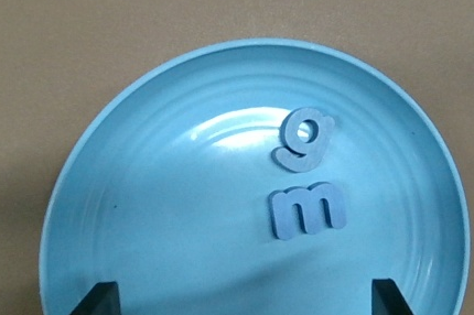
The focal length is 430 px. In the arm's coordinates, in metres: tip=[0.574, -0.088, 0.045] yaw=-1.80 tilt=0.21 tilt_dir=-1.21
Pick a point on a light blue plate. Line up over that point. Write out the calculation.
Light blue plate: at (234, 307)
Spot straight below the gripper: (235, 253)
Gap right in the picture ≈ -0.002 m
Gap up in the picture ≈ -0.027 m
Picture right, in the arm's axes = (cos(yaw), sin(yaw)) = (cos(-1.80), sin(-1.80)) = (-0.227, -0.974)
Picture up, in the arm's axes = (-sin(yaw), cos(yaw)) = (0.974, -0.227)
Move = gap right · picture right + gap up · picture up = -0.002 · (-0.227, -0.974) + (-0.027) · (0.974, -0.227) = (-0.026, 0.008) m
Target = tip + move = (0.574, -0.088) + (-0.026, 0.008) = (0.548, -0.080) m
Distance to move = √((-0.026)² + 0.008²) = 0.027 m
Already lined up (within 0.02 m)? 0.027 ≥ 0.02, so no
